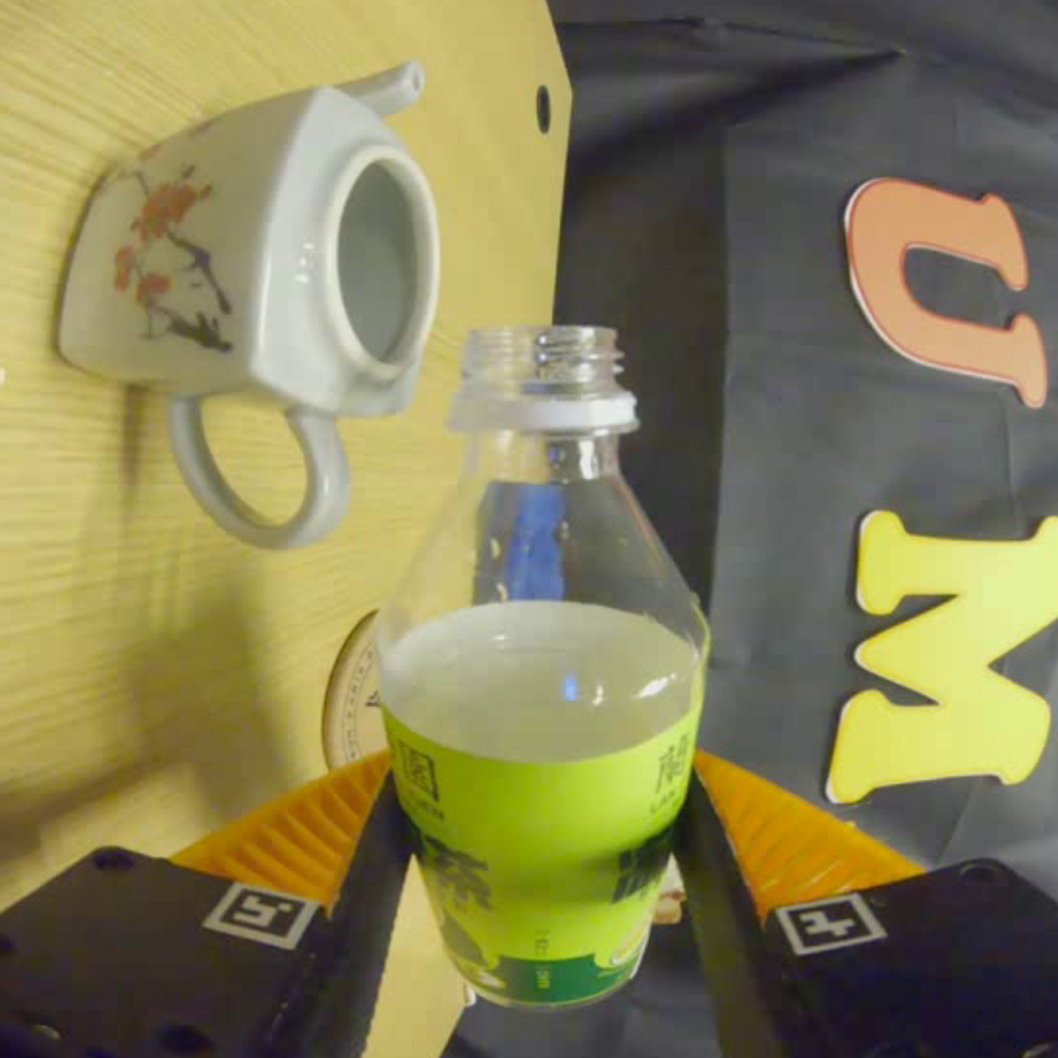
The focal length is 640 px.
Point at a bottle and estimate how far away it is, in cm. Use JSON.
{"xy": [537, 620], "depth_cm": 9.9}
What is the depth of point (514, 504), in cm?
10.4
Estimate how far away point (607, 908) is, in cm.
10.6
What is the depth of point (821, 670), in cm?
58.9
